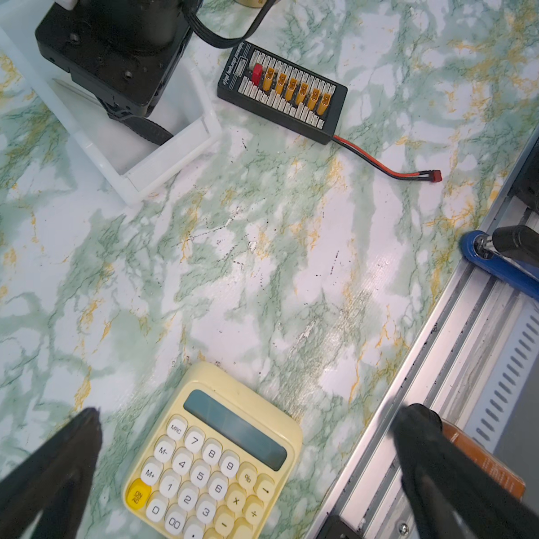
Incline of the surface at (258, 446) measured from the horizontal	5°
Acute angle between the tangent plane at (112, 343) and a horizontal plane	0°
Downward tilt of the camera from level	76°
